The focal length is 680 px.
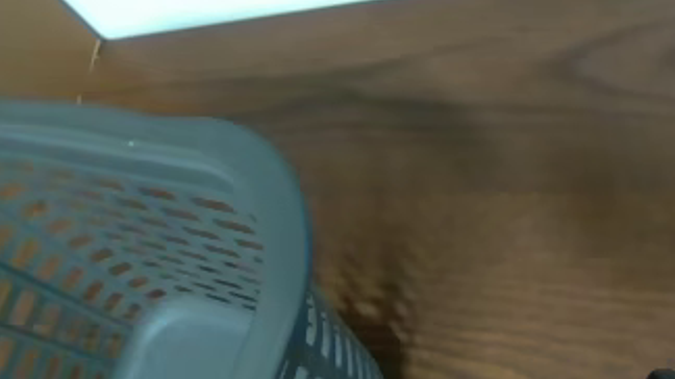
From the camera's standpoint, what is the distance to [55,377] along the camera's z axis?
49.1 cm

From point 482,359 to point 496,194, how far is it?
0.12 metres

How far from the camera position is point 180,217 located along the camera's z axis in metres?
0.35

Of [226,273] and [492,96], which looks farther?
[492,96]

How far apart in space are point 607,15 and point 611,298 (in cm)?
23.6

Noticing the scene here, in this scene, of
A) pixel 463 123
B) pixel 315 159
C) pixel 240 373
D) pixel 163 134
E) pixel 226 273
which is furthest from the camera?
pixel 315 159

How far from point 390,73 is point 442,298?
21.4cm

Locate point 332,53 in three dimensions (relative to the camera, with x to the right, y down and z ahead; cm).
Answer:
(-0.6, -13.1, 64.4)

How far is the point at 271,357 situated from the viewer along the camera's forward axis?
0.731 feet

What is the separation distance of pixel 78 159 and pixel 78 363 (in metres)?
0.24

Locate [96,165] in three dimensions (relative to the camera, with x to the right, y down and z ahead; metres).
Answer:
(-0.119, -0.012, 0.327)

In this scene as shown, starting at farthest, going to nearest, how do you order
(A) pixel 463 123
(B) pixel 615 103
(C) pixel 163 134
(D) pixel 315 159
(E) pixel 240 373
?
(D) pixel 315 159 → (A) pixel 463 123 → (B) pixel 615 103 → (C) pixel 163 134 → (E) pixel 240 373

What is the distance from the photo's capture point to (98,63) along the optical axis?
77.2cm

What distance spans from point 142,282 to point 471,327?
249mm

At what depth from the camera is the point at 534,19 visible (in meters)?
0.58

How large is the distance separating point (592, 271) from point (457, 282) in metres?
0.09

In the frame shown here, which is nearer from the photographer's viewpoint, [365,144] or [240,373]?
[240,373]

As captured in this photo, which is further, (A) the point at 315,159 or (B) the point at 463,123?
(A) the point at 315,159

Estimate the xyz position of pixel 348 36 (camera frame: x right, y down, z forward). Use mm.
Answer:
(10, -147, 646)

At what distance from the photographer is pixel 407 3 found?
2.089ft

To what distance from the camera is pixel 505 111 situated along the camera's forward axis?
550mm

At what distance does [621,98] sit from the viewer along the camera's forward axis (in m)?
0.52

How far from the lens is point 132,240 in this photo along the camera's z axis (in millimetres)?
448
